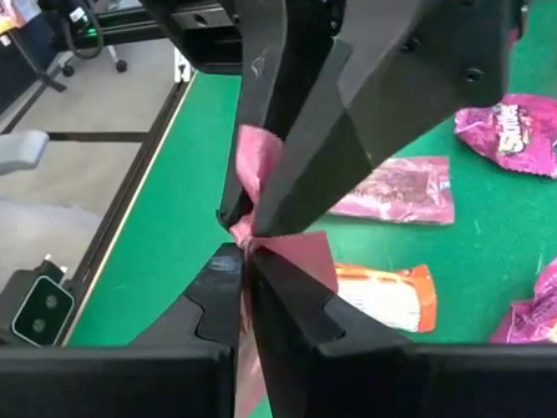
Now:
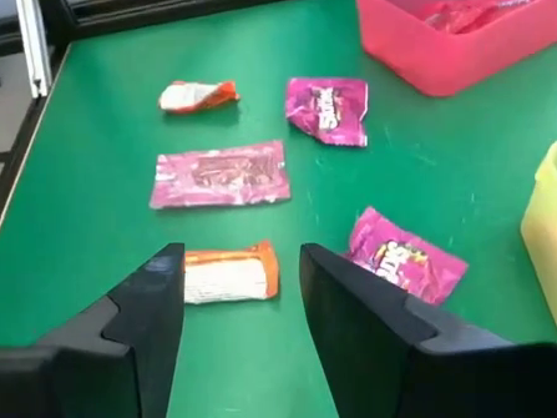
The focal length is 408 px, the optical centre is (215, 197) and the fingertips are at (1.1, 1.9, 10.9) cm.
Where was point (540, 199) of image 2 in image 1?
out of view
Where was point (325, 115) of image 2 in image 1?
[508, 135]
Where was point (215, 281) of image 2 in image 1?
[361, 301]
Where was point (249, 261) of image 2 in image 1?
[401, 286]
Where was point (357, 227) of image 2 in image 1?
[544, 273]
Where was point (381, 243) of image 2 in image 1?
out of view
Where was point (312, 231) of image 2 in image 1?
[480, 266]
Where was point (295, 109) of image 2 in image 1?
[469, 124]
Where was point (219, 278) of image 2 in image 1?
[366, 298]
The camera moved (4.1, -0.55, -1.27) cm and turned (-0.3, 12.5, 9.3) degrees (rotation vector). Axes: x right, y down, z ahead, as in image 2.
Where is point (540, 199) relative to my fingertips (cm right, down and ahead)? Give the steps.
Same point in image 1: out of view, so can't triangulate
Estimated depth ≈ 23.0 cm
Right of the camera ≈ 18.6 cm
Down from the camera ≈ 0.1 cm
From the fingertips = (right, down, depth) − fingertips = (18.6, 0.1, 23.0) − (1.1, 1.9, 10.9) = (17.5, -1.8, 12.1) cm
Between the fingers? no
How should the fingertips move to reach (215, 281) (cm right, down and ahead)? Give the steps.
Same point in image 1: (361, 301)
Lens distortion: small
Corrected for the turn = (361, 301) rotated by (0.3, -12.5, -9.3) degrees = (280, 277)
Disparity in x = 280 − 215 = 65 px
Pixels from centre = 280 − 215 = 65 px
Depth = (focal length × move right − pixels from centre × move ahead) ÷ disparity = (408 × 4.1 − 65 × (-1.27)) ÷ 65 = (1672.8 − (-82.55)) ÷ 65 = 1755.35 ÷ 65 = 27.0 cm
Right of the camera = (x − centre x) × depth ÷ focal length = (215 − 215) × 27.0 ÷ 408 = 0.0 cm
Down from the camera = (y − centre y) × depth ÷ focal length = (281 − 197) × 27.0 ÷ 408 = 5.6 cm
From the fingertips = (right, down, depth) − fingertips = (0.0, 5.6, 27.0) − (1.1, 1.9, 10.9) = (-1.1, 3.7, 16.1) cm
Between the fingers? no
